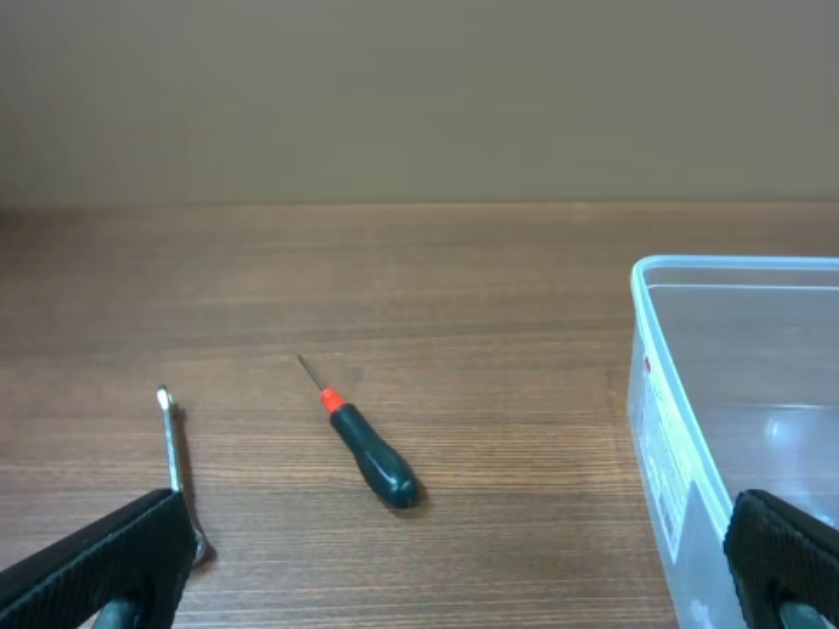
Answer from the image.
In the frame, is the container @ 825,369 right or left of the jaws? right
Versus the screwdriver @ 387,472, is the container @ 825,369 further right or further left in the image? right
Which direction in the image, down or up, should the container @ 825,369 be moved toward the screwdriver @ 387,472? down
